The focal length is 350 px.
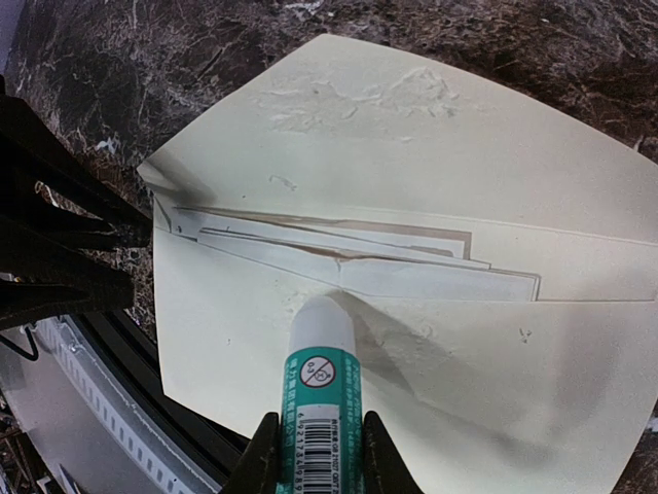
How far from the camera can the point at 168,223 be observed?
0.513ft

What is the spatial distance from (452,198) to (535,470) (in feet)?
0.341

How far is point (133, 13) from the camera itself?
16.0 cm

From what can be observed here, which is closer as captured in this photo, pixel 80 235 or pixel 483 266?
pixel 483 266

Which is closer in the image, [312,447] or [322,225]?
[312,447]

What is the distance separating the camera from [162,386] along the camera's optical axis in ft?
0.578

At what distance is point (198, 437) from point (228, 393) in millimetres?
49

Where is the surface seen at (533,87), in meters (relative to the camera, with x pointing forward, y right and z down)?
(0.085, 0.064, -0.048)

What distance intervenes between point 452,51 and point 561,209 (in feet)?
0.191

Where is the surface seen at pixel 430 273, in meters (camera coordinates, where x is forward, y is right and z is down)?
(0.104, 0.034, 0.008)

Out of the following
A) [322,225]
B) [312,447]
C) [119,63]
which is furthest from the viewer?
[119,63]

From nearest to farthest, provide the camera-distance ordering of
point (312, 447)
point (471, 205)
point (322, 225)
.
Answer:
point (312, 447)
point (471, 205)
point (322, 225)

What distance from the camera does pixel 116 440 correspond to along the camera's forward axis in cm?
21.8

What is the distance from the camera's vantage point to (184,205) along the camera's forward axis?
0.491ft

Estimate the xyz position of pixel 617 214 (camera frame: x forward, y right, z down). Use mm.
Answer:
(76, 86, -10)

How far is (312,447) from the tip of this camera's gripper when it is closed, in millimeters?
21

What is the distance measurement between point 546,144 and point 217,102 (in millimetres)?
124

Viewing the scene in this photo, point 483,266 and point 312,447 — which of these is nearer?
point 312,447

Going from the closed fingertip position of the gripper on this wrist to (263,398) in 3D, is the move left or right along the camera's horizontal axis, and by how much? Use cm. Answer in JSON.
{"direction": "left", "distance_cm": 2.4}

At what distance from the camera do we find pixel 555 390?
0.090m

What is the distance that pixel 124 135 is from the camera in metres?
0.168

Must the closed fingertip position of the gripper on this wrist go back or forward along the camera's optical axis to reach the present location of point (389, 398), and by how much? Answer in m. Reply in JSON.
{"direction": "forward", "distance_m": 0.022}

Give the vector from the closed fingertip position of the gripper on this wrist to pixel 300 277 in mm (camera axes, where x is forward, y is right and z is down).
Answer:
(32, -7, -41)

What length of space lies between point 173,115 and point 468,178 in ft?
0.430

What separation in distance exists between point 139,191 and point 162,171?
22 mm

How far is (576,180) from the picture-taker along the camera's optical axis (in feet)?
0.265

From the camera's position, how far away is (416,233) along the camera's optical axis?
0.104 meters
